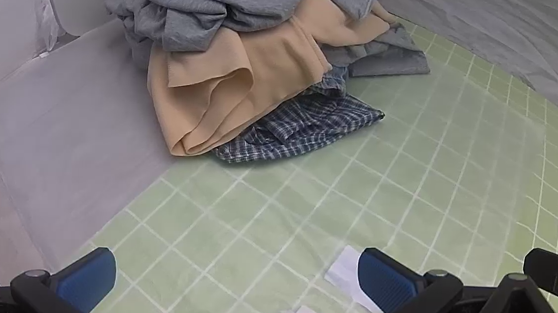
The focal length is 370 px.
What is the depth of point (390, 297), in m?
0.107
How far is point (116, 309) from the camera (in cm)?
27.4
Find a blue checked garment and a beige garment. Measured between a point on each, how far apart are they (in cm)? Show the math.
Blue checked garment: at (312, 120), depth ~ 38.7 cm
Beige garment: at (211, 93), depth ~ 35.2 cm
Offset in the image plane ~ 10.7 cm
Depth offset = 38.7 - 35.2 = 3.5 cm
Straight-line distance = sqrt(offset in the image plane**2 + depth offset**2) = sqrt(10.7**2 + 3.5**2) = 11.3 cm
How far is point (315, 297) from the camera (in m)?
0.281
